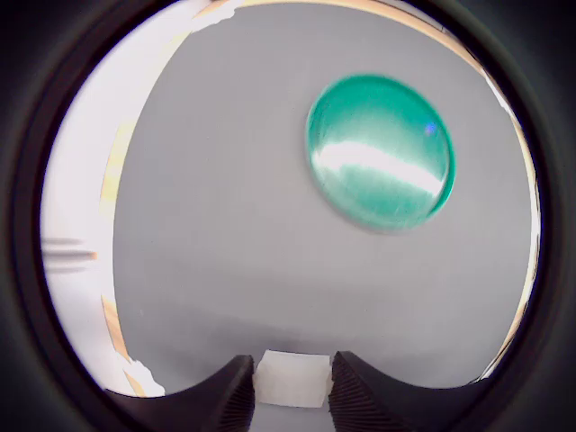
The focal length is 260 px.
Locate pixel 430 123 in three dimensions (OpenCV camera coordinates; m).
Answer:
(0.081, -0.057, 0.110)

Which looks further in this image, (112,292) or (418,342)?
(112,292)

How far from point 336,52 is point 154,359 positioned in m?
0.255

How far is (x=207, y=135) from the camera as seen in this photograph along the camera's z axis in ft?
0.425

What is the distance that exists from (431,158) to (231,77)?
0.128m

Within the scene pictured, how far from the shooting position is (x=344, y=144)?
11.7cm

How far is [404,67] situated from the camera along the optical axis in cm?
11.6

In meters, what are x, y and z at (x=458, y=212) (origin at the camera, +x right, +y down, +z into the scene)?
(0.096, -0.006, 0.111)

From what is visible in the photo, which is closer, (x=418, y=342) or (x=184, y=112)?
(x=418, y=342)

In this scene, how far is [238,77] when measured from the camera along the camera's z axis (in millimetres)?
129

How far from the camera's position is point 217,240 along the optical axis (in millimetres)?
127

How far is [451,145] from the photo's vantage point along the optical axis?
0.107m

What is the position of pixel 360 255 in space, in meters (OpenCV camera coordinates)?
(0.033, 0.015, 0.118)

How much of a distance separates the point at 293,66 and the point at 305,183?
7.7 centimetres

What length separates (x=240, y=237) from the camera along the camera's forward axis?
0.410 feet

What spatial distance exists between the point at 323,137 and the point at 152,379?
0.740 feet

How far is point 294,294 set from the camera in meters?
0.121

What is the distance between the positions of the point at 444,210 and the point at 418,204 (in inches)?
0.79

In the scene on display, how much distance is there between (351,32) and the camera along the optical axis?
121mm

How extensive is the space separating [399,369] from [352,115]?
0.149 m
